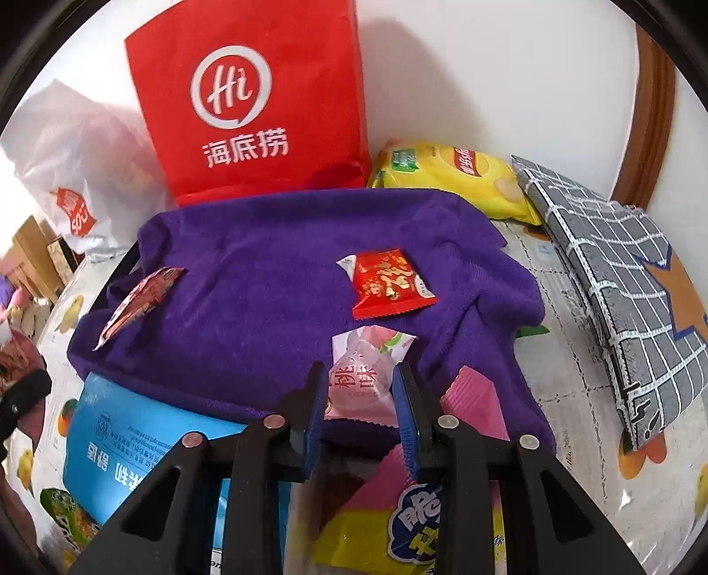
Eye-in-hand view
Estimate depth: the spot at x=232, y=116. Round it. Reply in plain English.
18 cm.
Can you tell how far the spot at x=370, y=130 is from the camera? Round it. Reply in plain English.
About 30 cm from the camera.
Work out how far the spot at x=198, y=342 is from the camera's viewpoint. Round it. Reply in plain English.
The camera is 18 cm from the spot at x=198, y=342.
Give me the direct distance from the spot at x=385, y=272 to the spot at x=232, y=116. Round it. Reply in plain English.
The distance is about 20 cm.
